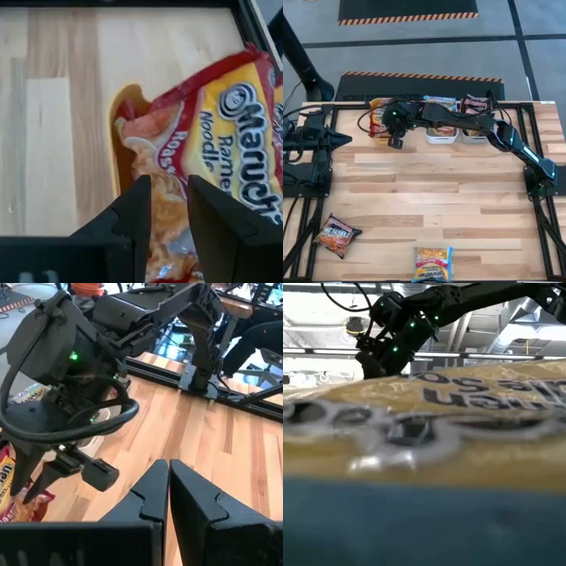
Would you say the small orange plastic bin at <117, 141> is less than 130mm from the gripper's fingertips?

yes

